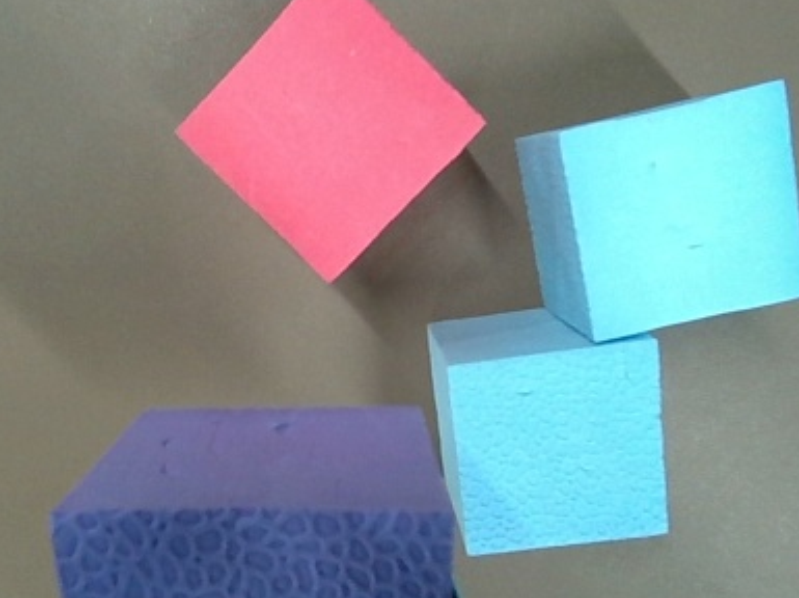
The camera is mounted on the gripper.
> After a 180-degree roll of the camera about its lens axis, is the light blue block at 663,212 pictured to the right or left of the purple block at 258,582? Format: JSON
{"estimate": "left"}
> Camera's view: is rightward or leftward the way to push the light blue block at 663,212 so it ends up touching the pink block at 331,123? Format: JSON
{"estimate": "leftward"}
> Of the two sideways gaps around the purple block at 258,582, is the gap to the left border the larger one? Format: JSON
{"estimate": "no"}
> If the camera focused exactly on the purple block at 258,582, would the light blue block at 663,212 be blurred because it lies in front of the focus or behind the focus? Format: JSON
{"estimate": "behind the focus"}
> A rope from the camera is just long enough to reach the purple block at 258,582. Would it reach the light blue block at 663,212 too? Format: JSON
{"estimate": "no"}
